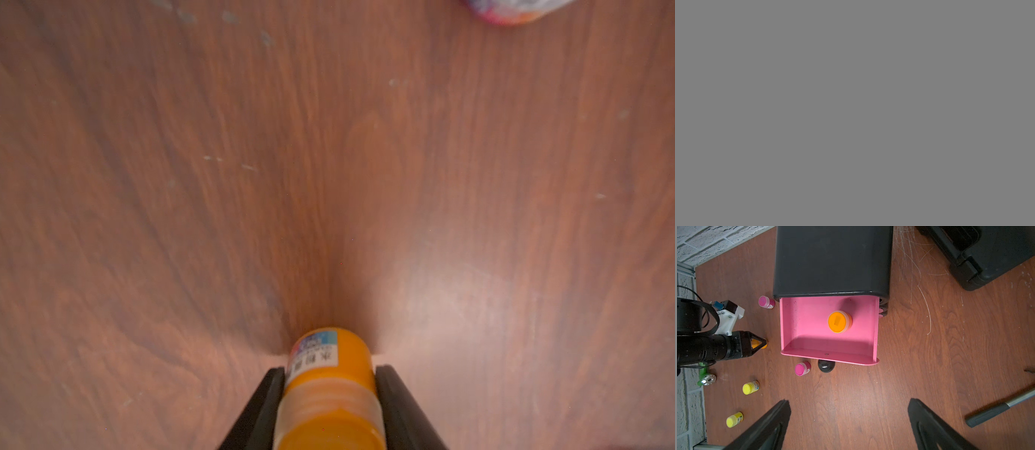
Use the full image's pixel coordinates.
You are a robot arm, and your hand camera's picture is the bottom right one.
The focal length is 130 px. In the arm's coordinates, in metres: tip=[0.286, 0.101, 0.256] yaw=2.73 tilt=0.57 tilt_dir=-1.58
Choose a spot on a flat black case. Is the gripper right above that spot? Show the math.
Flat black case: at (987, 255)
Where the gripper would land: (873, 362)
Gap right in the image ~ 0.204 m
Gap up in the image ~ 0.193 m
Image right, in the arm's axes = (cos(yaw), sin(yaw)) = (cos(2.73), sin(2.73)) = (-0.916, 0.400)
Image up, in the arm's axes = (-sin(yaw), cos(yaw)) = (-0.400, -0.916)
Move = gap right * image right + gap up * image up = 0.204 * (-0.916, 0.400) + 0.193 * (-0.400, -0.916) = (-0.264, -0.095) m
Target = tip + move = (0.286, 0.101) + (-0.264, -0.095) = (0.022, 0.006) m
Distance to move = sqrt((-0.264)**2 + (-0.095)**2) = 0.281 m
Lined up (within 0.02 m)? 0.281 >= 0.02, so no
